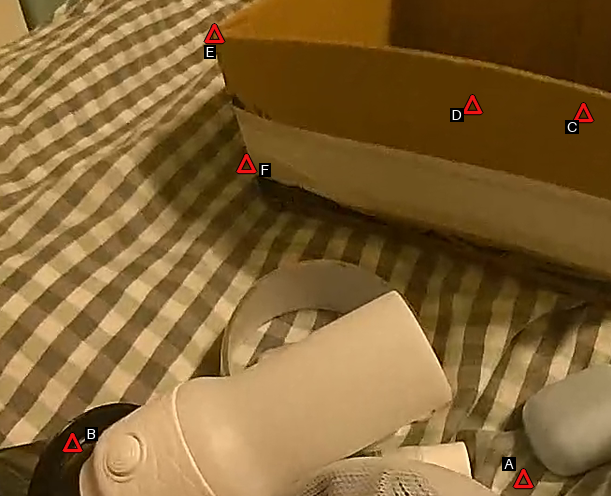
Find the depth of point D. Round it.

20 centimeters

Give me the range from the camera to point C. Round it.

18 centimeters

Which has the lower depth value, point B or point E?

point B

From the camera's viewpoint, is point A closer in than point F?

yep

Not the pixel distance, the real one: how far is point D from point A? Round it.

14 centimeters

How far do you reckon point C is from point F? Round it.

21 centimeters

